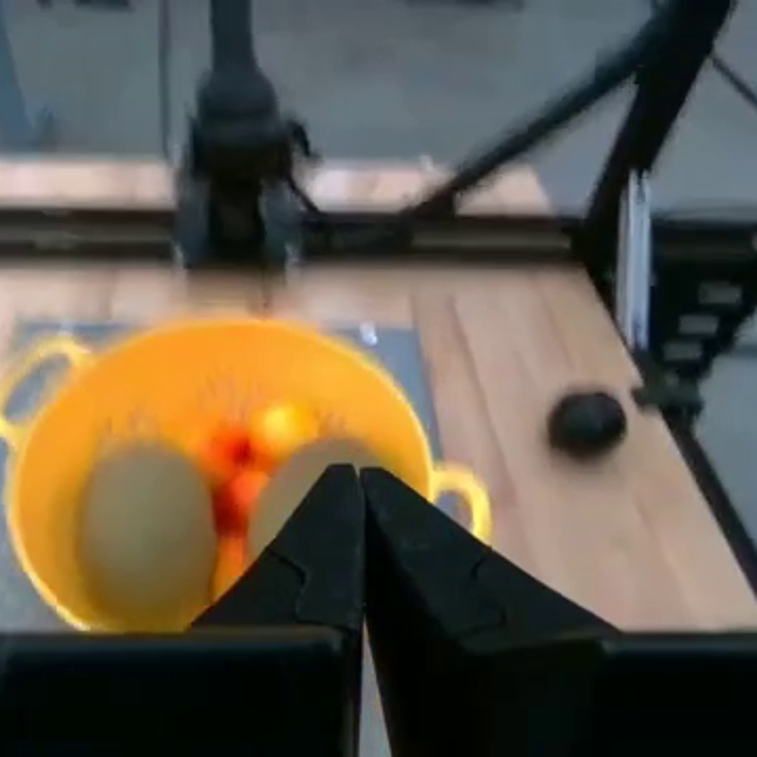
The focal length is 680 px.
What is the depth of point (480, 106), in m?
2.710
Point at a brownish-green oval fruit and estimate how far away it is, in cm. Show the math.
Position in the image: (150, 535)
Endpoints: (80, 537), (215, 537)
Size in the image = 215 − 80 = 135 px
Real size ≈ 4.8 cm
Distance from the camera = focal length × real size ÷ size in the image = 680 × 4.8 ÷ 135 = 24.2 cm
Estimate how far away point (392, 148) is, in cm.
244.1
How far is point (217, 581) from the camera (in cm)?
25.6
